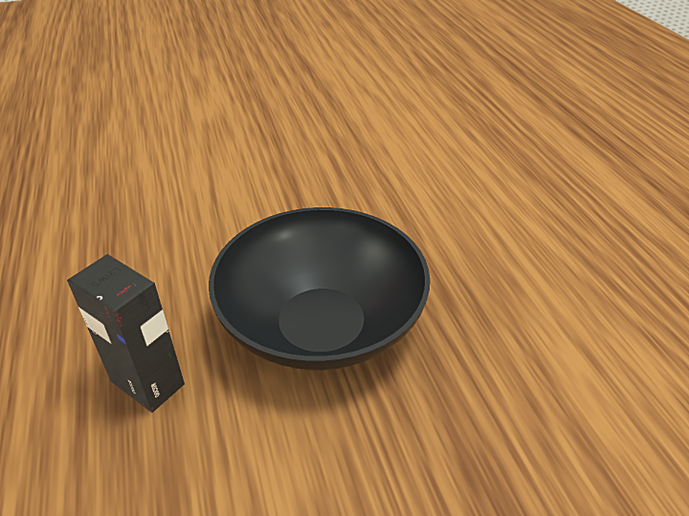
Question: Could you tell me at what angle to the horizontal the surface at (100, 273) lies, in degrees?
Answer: 0

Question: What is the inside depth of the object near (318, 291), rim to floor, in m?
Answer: 0.035

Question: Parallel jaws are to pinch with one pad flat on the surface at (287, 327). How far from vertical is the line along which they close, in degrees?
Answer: 0

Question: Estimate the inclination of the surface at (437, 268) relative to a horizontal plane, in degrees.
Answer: 0

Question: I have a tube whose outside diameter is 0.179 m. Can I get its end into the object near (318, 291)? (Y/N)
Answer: N

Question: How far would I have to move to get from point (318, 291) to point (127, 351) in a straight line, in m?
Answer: 0.122

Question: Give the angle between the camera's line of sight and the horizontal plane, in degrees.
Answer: 42

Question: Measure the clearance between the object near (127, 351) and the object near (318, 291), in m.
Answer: 0.024

